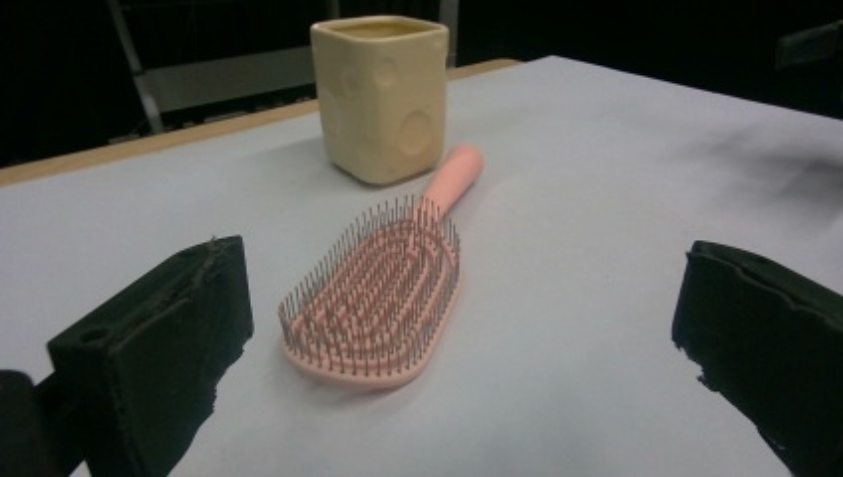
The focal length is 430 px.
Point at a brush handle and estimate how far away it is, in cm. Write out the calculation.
Location: (460, 167)
Opposite edges: (439, 167), (468, 188)
Size in pixels = sqrt((468 - 439)**2 + (188 - 167)**2) = 36 px
True size ~ 2.6 cm
Distance from the camera = focal length * true size / size in pixels = 430 * 2.6 / 36 = 31.1 cm
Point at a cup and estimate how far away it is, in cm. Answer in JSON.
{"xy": [378, 54], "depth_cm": 27.9}
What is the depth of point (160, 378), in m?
0.063
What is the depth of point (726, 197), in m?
0.337
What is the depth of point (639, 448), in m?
0.173
